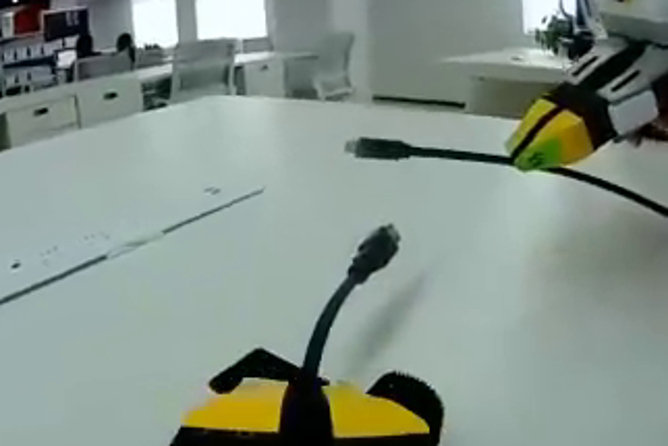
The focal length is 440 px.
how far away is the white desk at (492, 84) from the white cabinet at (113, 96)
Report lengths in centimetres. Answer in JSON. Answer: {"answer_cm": 208.9}
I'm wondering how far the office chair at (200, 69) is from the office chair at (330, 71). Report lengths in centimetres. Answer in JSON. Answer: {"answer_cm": 146.0}
